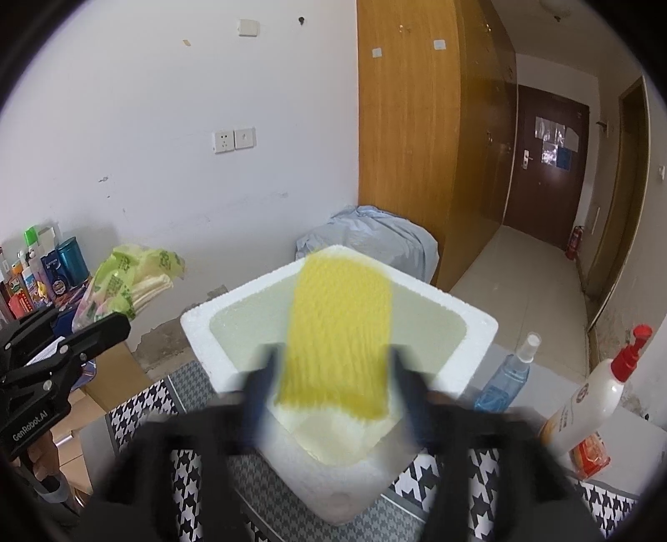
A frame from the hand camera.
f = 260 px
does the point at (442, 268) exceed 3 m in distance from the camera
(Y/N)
N
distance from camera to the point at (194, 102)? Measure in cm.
About 64.4 cm
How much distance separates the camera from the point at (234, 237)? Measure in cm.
About 103.6 cm
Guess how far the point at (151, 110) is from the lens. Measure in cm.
About 54.8 cm
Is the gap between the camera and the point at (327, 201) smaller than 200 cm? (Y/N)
Y
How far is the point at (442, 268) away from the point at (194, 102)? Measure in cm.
About 146.0 cm
